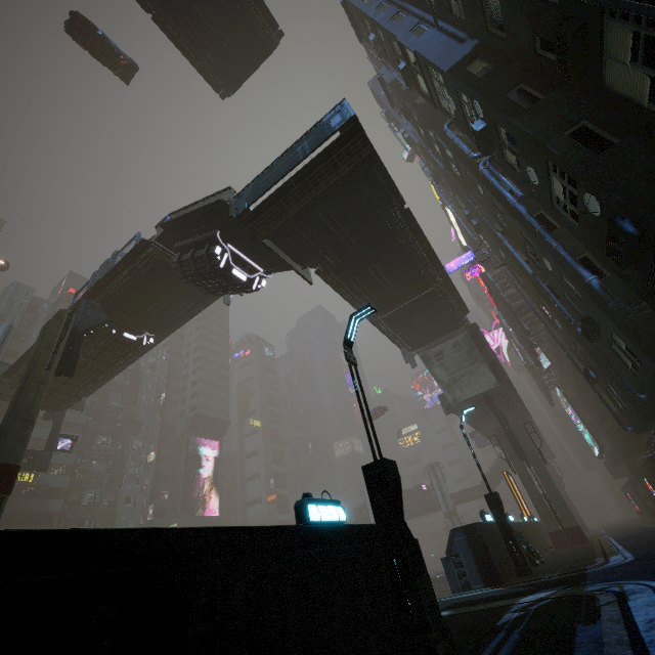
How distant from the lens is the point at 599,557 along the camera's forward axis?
1280cm

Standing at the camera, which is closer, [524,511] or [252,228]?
[252,228]

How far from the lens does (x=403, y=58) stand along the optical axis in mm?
17297

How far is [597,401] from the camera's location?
993 inches

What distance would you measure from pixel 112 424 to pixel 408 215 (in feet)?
209

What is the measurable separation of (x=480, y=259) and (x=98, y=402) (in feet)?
208

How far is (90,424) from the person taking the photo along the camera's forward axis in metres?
55.7

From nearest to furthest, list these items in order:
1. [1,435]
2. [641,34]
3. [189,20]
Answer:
[641,34] < [1,435] < [189,20]

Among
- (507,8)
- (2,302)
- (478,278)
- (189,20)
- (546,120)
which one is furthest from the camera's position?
(2,302)

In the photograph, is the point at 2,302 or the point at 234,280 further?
the point at 2,302

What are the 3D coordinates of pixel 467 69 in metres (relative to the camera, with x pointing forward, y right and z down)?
(12.34, 5.26, -9.73)

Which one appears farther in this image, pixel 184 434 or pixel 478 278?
pixel 184 434

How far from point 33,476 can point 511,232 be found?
58726mm

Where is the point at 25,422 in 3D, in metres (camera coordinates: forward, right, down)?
(13.66, -12.62, 3.95)

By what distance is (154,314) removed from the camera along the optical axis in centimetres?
2156

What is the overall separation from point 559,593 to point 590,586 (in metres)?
0.68

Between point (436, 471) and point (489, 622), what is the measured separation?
59477 mm

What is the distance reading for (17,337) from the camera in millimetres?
51094

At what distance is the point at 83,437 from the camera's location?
1959 inches

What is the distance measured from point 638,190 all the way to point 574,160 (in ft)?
5.78

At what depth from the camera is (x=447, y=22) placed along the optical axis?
1416 cm

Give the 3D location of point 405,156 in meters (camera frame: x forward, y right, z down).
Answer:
(56.38, 13.48, -29.51)

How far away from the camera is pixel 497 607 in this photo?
7.81m
